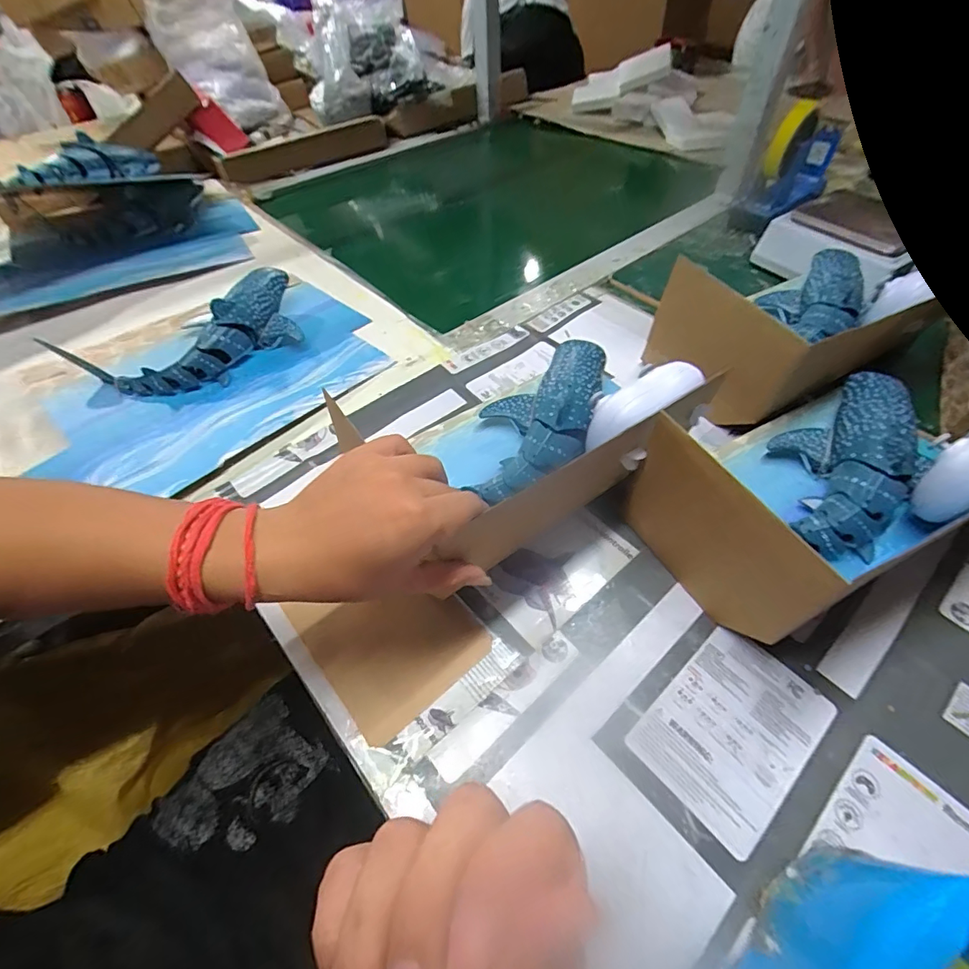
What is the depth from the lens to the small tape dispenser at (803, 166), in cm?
76.6
